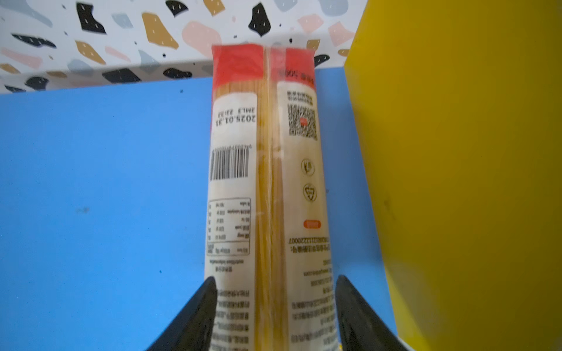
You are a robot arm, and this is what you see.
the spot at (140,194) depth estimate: 15.2 cm
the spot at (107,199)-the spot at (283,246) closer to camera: the spot at (283,246)
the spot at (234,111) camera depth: 13.3 cm
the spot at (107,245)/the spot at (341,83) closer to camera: the spot at (107,245)
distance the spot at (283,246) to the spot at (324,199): 3.8 cm
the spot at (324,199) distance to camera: 12.4 cm
